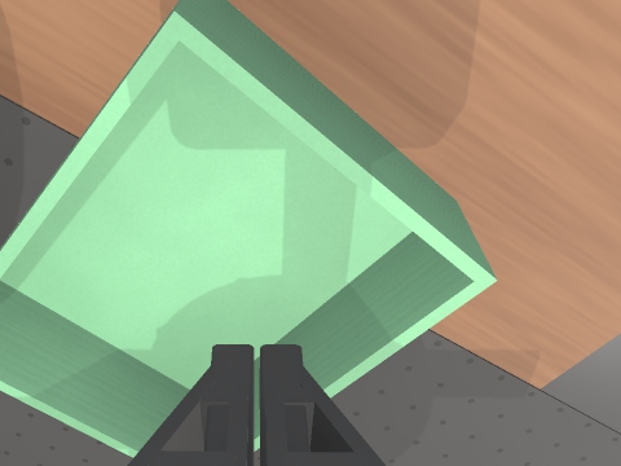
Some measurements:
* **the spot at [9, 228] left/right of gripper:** left
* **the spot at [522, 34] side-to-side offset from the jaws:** 5.2 centimeters to the right
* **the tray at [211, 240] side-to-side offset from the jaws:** 1.1 centimeters to the left
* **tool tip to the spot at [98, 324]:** 6.3 centimeters
